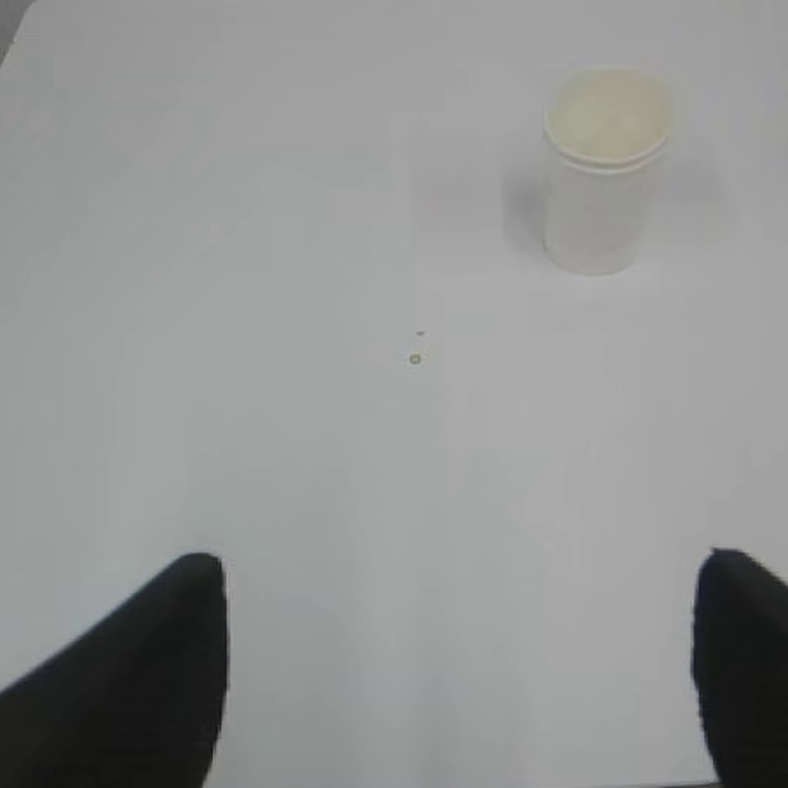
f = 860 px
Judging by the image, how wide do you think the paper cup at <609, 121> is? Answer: Best guess: 54 millimeters.
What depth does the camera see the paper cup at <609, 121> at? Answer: Estimated at 467 millimeters.
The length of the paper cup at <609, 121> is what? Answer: Around 108 millimeters, longest side.
